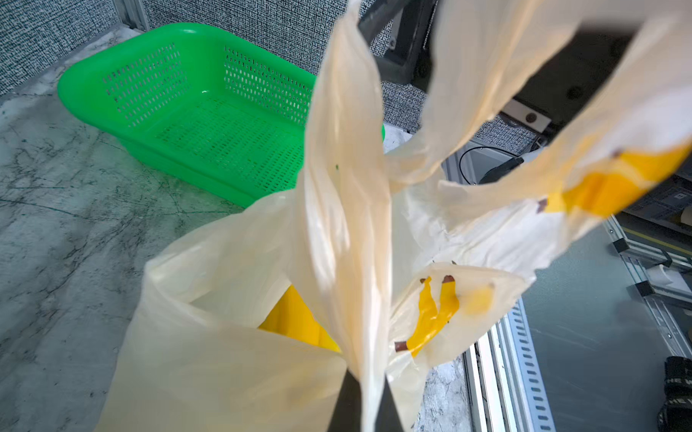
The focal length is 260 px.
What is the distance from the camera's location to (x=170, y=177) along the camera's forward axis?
0.384 m

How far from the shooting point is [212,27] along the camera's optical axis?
43.6 centimetres

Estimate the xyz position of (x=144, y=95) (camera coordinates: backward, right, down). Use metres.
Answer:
(-0.392, -0.294, -0.165)

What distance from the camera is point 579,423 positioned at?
1.196ft

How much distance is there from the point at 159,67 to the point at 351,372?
49.7 centimetres

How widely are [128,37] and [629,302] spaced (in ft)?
3.846

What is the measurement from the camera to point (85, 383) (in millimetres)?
251

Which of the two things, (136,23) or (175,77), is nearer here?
(175,77)

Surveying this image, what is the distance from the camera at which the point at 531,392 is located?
36.7 centimetres

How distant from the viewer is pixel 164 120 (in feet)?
1.403

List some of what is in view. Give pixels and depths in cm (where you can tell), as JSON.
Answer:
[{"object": "green perforated basket", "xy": [185, 104], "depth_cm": 45.6}, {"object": "bag", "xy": [343, 207]}, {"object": "yellow banana", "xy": [294, 317]}]

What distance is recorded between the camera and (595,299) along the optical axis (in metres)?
0.515

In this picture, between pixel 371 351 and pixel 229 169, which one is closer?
pixel 371 351

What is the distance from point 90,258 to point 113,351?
0.107m

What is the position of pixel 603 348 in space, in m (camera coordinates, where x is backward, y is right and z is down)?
(-0.452, 0.490, 0.235)

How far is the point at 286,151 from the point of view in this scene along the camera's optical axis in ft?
1.543

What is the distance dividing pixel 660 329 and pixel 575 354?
31.8 cm

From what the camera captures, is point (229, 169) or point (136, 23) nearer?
point (229, 169)
